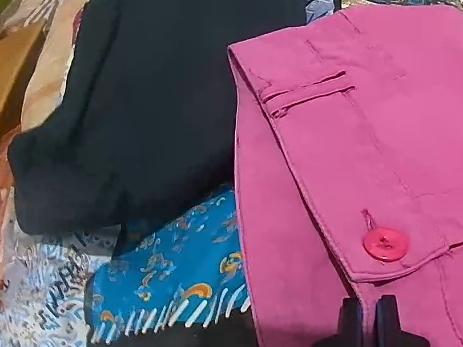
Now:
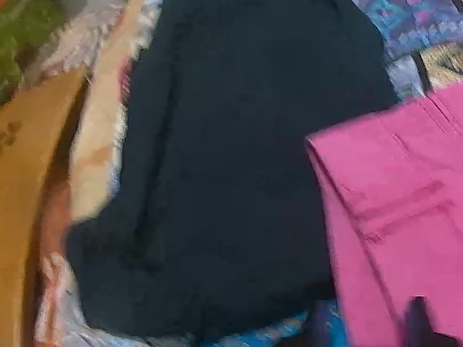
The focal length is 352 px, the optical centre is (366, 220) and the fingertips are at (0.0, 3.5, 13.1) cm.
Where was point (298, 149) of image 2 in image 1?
[221, 62]
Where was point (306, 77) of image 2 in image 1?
[233, 5]
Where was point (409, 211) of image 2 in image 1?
[313, 94]
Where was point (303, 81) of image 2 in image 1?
[230, 9]
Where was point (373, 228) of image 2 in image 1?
[278, 107]
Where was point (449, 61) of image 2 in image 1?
out of view
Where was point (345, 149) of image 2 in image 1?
[259, 51]
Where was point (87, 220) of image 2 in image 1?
[33, 129]
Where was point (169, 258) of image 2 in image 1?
[98, 159]
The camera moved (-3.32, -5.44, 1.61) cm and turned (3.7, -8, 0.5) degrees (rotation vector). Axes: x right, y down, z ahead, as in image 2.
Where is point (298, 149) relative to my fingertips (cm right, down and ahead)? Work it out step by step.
Same point in image 1: (221, 62)
Lens distortion: too large to triangulate
Depth by eye ≈ 20.8 cm
Right of the camera ≈ -4.2 cm
Down from the camera ≈ -4.3 cm
From the fingertips = (right, down, depth) - fingertips = (-4.2, -4.3, 20.8) - (0.0, 3.5, 13.1) = (-4.2, -7.8, 7.7) cm
Would closing now pinch that exact spot? no
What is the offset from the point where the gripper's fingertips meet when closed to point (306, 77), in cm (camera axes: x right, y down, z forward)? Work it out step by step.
Same point in image 1: (233, 5)
Lens distortion: too large to triangulate
Depth by eye ≈ 22.9 cm
Right of the camera ≈ -4.2 cm
Down from the camera ≈ -10.0 cm
From the fingertips = (right, down, depth) - fingertips = (-4.2, -10.0, 22.9) - (0.0, 3.5, 13.1) = (-4.2, -13.5, 9.8) cm
Would closing now pinch that exact spot? no
